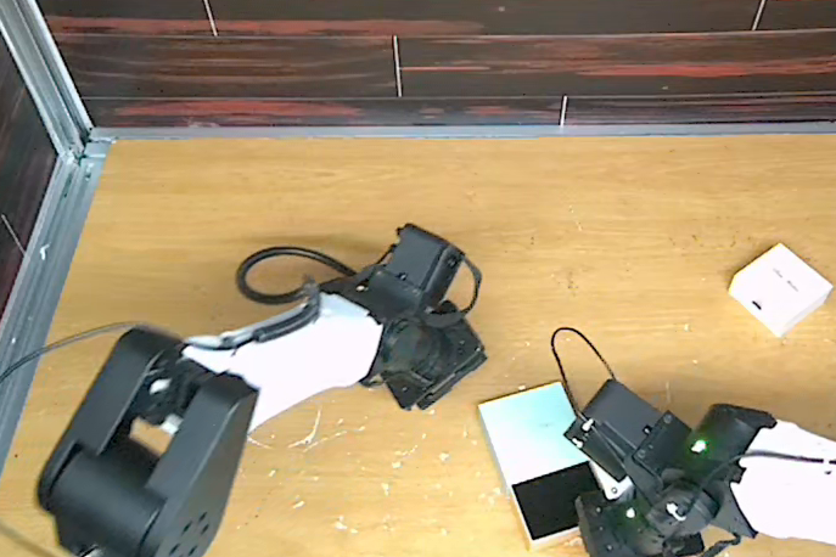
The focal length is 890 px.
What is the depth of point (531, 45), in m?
1.130
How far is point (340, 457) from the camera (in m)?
0.936
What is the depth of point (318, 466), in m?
0.928
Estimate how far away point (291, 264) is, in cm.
93.7
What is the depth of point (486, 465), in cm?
91.6
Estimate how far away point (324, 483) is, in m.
0.919
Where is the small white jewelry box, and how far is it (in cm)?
(779, 291), 103.0 cm
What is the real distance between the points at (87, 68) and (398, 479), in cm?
67.8
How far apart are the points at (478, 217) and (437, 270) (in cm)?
34.9
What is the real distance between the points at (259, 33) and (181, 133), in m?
0.221
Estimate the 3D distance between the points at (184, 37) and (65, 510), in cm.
73.7
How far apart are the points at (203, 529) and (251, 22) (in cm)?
73.3
